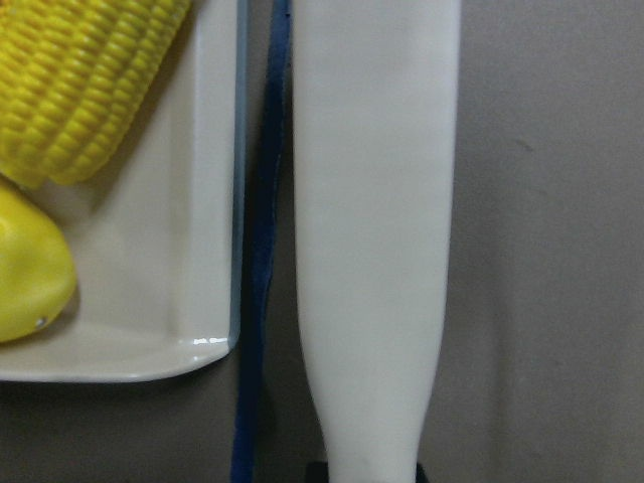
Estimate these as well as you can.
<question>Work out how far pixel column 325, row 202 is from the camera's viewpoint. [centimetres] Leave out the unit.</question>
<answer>11.7</answer>
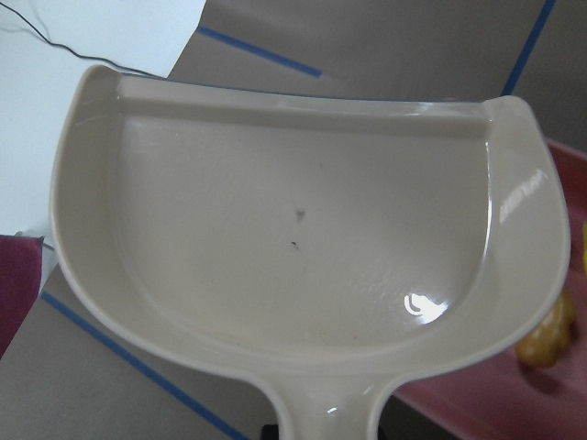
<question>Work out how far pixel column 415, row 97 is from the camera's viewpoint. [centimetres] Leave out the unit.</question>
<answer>49.6</answer>
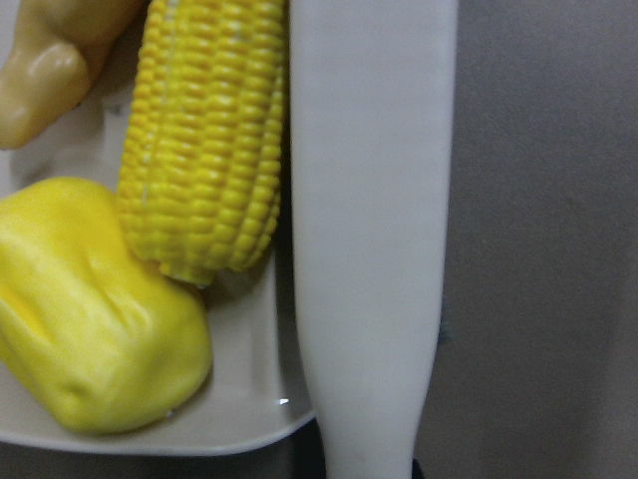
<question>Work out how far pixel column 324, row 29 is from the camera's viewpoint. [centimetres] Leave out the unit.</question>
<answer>10.3</answer>
